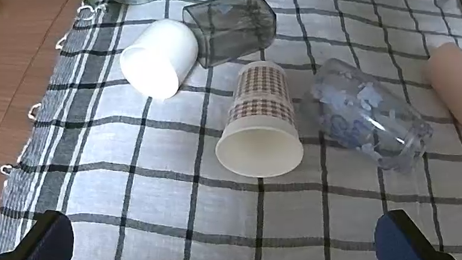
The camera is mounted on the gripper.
Suppose the lens faces north horizontally: is the white cup near x=159, y=58 more to the east or west of the image centre? Return JSON.
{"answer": "west"}
Which border of the image, right or left, is farther from the white cup near x=159, y=58? Return JSON.
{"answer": "right"}
